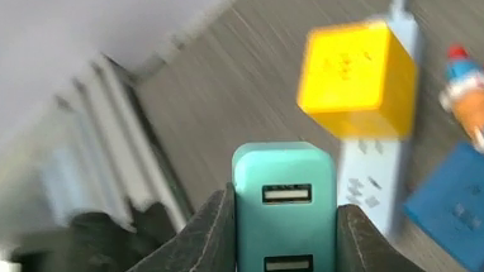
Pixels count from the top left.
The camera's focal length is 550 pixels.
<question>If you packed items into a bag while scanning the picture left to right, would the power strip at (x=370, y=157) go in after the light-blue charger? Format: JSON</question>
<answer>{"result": "yes"}</answer>
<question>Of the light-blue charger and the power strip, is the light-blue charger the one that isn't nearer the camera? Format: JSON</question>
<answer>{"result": "no"}</answer>
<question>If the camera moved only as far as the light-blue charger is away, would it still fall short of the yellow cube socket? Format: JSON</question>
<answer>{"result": "yes"}</answer>
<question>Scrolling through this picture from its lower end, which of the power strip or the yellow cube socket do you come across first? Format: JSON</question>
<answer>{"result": "the power strip"}</answer>
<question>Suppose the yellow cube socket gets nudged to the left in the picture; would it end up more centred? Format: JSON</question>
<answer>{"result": "yes"}</answer>
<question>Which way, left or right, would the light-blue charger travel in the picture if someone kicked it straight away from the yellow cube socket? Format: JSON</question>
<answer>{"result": "left"}</answer>
